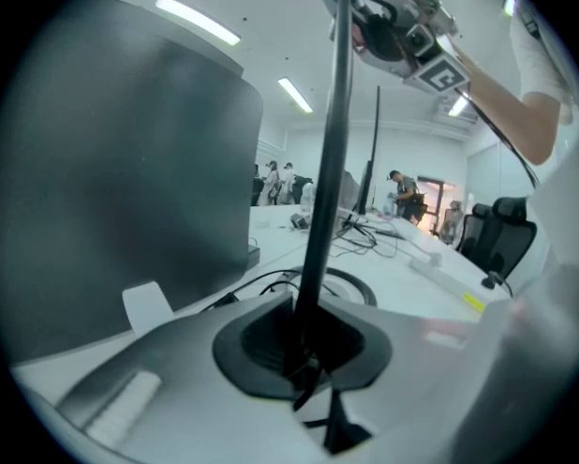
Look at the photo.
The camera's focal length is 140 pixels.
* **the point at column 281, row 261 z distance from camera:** 289 mm
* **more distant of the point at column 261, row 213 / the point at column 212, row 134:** the point at column 261, row 213
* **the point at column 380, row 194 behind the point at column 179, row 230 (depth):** 2893 mm
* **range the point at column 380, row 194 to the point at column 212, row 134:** 3784 mm
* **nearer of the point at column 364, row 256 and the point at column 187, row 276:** the point at column 187, row 276
